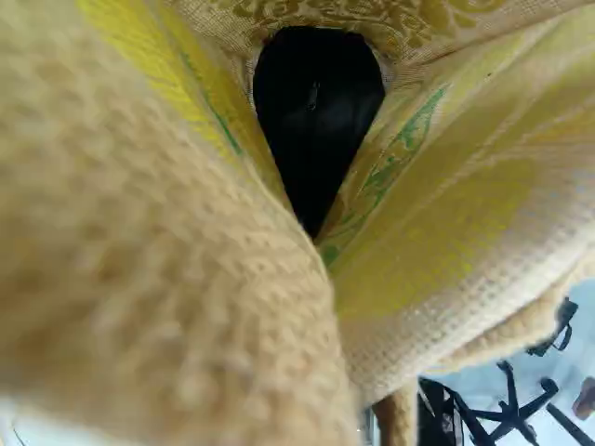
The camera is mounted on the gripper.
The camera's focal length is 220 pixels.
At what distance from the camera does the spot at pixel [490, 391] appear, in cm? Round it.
Its depth is about 129 cm.

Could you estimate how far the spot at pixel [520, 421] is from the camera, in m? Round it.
It's roughly 1.15 m from the lens.

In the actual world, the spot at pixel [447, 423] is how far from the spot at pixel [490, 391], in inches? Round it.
Around 17 in, point to point.

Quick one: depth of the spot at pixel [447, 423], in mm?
1103 mm from the camera.

